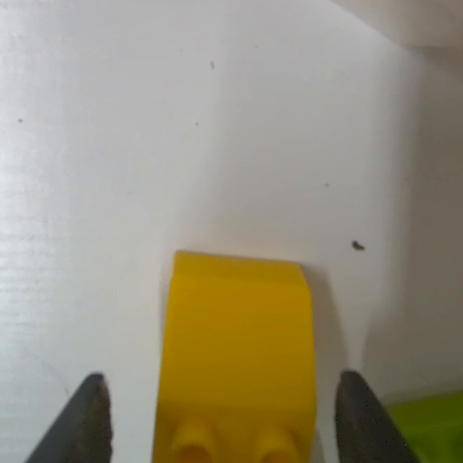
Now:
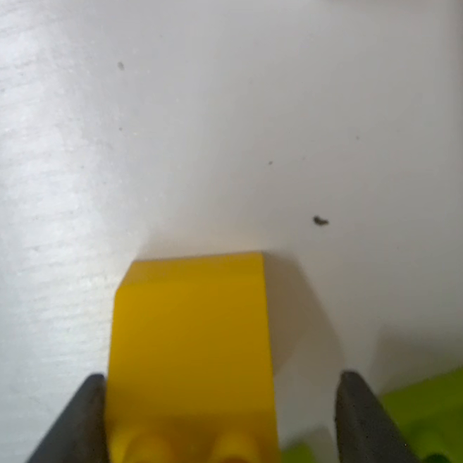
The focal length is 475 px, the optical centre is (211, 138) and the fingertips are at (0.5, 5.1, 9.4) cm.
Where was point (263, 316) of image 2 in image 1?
[308, 324]
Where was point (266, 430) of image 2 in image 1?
[303, 427]
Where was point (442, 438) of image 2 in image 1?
[427, 454]
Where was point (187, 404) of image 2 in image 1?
[232, 396]
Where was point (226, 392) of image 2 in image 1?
[269, 390]
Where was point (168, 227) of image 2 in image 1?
[212, 224]
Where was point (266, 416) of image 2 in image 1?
[304, 415]
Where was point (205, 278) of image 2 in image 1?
[255, 280]
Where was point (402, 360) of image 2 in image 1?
[397, 380]
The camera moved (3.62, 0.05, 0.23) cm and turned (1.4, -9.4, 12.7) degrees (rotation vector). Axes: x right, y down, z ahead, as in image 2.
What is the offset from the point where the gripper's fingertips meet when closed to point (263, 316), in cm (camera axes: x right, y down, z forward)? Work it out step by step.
Same point in image 1: (308, 324)
Lens distortion: small
Corrected for the turn = (308, 324) rotated by (-1.4, 9.4, -12.7) degrees = (437, 312)
Shift in x = 437 - 263 = 174 px
Pixels from centre = 437 - 211 = 226 px
Depth = (focal length · move right - pixels from centre · move ahead) / shift = (475 · 3.62 - 226 · 0.23) / 174 = (1719.5 - 51.98) / 174 = 1667.52 / 174 = 9.6 cm
Right of the camera ≈ 1.0 cm
Down from the camera ≈ 3.4 cm
Offset = (right, down, depth) - fingertips = (1.0, 3.4, 9.6) - (0.5, 5.1, 9.4) = (0.5, -1.7, 0.2) cm
Between the fingers? maybe
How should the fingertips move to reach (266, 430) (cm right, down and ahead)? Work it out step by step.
Same point in image 1: (303, 427)
Lens distortion: small
Corrected for the turn = (303, 427) rotated by (-1.4, 9.4, -12.7) degrees = (458, 422)
Shift in x = 458 - 266 = 192 px
Pixels from centre = 458 - 211 = 247 px
Depth = (focal length · move right - pixels from centre · move ahead) / shift = (475 · 3.62 - 247 · 0.23) / 192 = (1719.5 - 56.81) / 192 = 1662.69 / 192 = 8.7 cm
Right of the camera ≈ 1.0 cm
Down from the camera ≈ 5.0 cm
Offset = (right, down, depth) - fingertips = (1.0, 5.0, 8.7) - (0.5, 5.1, 9.4) = (0.5, -0.1, -0.7) cm
Between the fingers? yes
